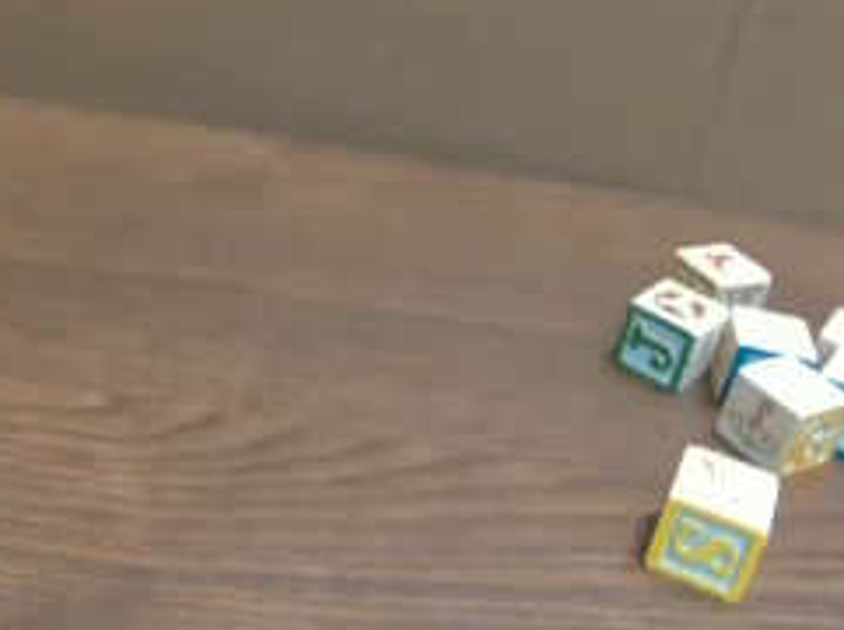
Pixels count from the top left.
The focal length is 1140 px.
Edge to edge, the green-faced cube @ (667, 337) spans 3 cm.
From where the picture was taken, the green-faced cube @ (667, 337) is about 44 cm away.
